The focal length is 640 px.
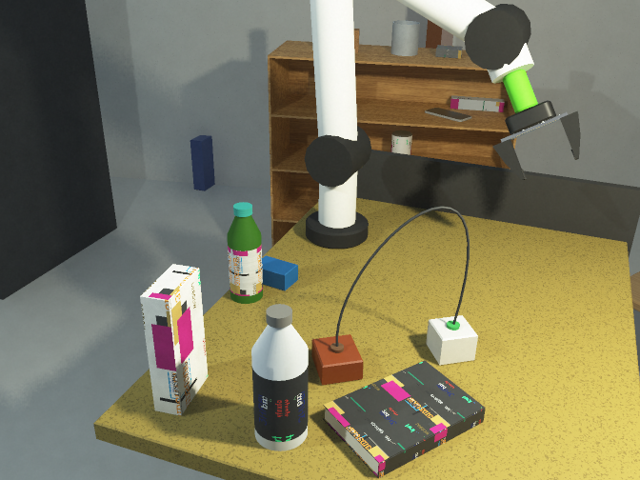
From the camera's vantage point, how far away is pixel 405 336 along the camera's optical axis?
3.287ft

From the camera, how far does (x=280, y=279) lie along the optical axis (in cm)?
111.3

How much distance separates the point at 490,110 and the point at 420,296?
1.389m

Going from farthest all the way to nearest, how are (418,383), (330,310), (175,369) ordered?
(330,310)
(418,383)
(175,369)

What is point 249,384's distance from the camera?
0.897 metres

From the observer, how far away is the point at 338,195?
4.061 ft

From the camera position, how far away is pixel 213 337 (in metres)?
0.995

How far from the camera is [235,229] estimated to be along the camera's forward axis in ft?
3.386

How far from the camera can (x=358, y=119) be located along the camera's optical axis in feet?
7.138

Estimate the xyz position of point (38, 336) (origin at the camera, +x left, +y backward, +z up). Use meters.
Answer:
(1.028, -2.395, -0.353)

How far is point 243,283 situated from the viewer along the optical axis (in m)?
1.064

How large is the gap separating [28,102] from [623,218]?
2.214m

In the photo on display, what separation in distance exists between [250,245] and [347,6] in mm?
442

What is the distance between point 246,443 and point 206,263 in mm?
2155

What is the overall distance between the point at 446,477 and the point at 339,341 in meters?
0.255

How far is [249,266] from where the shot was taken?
3.450 feet

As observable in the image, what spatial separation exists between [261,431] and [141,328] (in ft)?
5.820

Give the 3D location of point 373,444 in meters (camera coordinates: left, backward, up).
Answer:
(-0.064, -0.763, -0.243)

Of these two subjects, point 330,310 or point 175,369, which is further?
point 330,310

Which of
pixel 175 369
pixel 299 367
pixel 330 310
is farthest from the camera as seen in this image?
pixel 330 310

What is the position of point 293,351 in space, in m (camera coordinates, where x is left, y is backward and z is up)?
(0.030, -0.736, -0.128)

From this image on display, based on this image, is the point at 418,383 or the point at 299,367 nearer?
the point at 299,367
